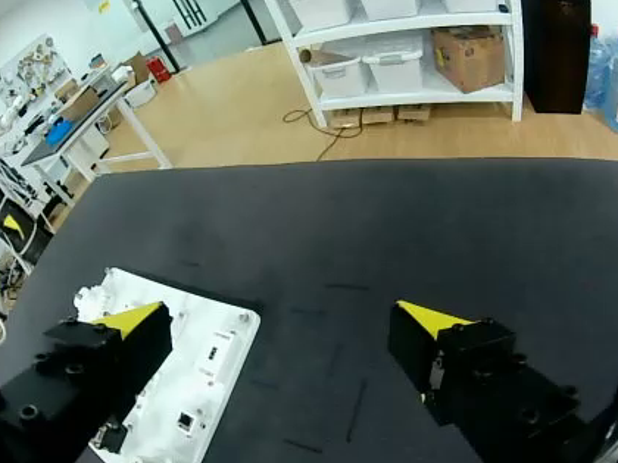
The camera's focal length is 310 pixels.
Find the depth of the point at <130, 49>. In centimeters, please. Reply in plain English. It's about 285.6 centimetres away.
Depth reading at the point at <262, 119>? In centimeters, please. Reply in plain English. The point at <262, 119> sits about 191.1 centimetres away.
From the camera's point of view, which is nearer: the point at <222, 368> or the point at <130, 327>? Reply in plain English. The point at <130, 327>, I think.
Estimate how far from the lens the point at <373, 313> is. In centimeters, please. Reply in plain English. Around 27.6 centimetres.
What is the true 3D distance from the point at <262, 119> to the point at <130, 327>? In centimeters, please. Reply in plain English. Roughly 199.5 centimetres.
